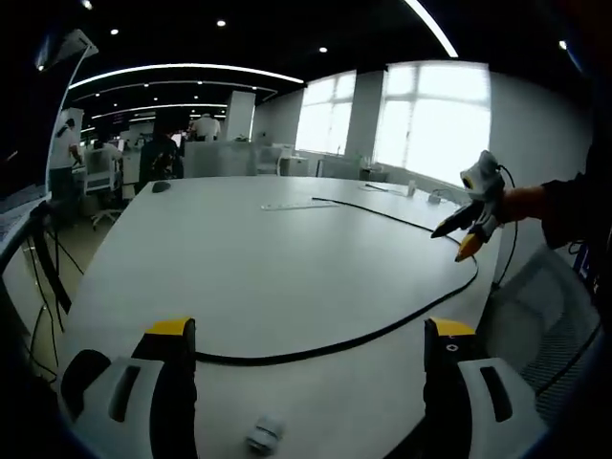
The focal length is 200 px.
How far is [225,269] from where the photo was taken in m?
0.296

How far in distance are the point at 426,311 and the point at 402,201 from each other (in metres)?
0.946

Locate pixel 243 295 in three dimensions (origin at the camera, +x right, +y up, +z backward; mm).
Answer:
(-89, -85, -252)

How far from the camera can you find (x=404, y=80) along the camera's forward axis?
2.167m

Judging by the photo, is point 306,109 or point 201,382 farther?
point 306,109

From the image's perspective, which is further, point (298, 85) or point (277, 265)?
point (298, 85)

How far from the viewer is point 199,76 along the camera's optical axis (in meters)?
3.666

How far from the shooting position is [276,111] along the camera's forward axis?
17.594 ft

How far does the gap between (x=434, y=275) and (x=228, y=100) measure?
700.8 centimetres

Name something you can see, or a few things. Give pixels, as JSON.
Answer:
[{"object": "small white cable gland", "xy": [263, 436]}]

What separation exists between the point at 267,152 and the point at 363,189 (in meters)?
2.782

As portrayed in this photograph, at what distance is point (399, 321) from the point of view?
23.6cm

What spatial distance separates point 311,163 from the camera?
4.052 meters

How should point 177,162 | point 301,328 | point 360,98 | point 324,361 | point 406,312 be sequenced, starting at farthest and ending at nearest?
1. point 360,98
2. point 177,162
3. point 406,312
4. point 301,328
5. point 324,361

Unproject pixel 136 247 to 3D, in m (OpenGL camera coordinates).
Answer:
(-0.341, -0.031, -0.289)

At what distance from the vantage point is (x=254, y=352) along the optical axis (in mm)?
174

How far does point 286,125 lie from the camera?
4993 mm

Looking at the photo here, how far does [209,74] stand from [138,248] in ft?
19.606
